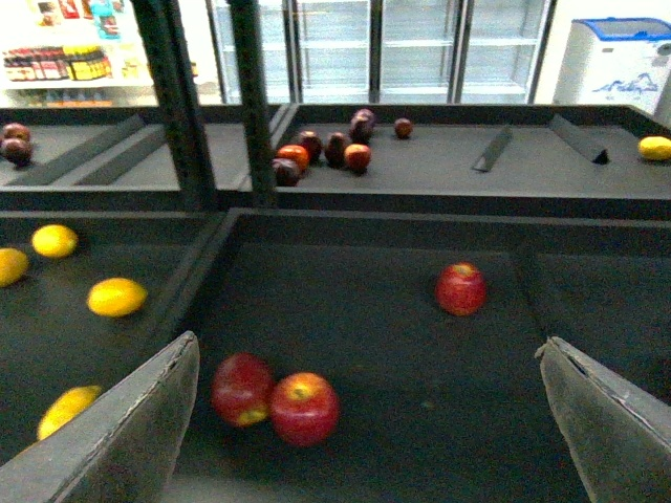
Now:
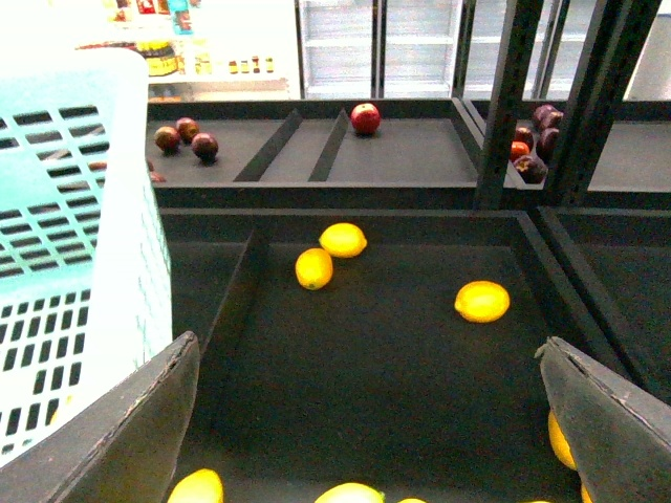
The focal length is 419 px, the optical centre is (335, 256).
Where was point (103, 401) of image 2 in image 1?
on the gripper
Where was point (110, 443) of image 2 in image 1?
on the gripper
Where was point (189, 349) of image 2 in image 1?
on the gripper
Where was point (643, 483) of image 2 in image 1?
on the gripper
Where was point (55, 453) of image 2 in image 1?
on the gripper
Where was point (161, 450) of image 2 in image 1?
on the gripper
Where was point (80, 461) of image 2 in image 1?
on the gripper
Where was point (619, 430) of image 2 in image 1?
on the gripper
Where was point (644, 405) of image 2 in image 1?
on the gripper
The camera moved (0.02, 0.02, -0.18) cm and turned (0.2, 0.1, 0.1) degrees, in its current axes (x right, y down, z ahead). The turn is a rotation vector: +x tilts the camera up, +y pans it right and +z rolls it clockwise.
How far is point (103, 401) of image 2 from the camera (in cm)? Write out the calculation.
Match in image 1: it moves with the camera, so can't triangulate
Estimated depth ≈ 7.3 cm
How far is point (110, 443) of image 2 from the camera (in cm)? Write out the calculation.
Match in image 1: it moves with the camera, so can't triangulate
Estimated depth ≈ 6.5 cm
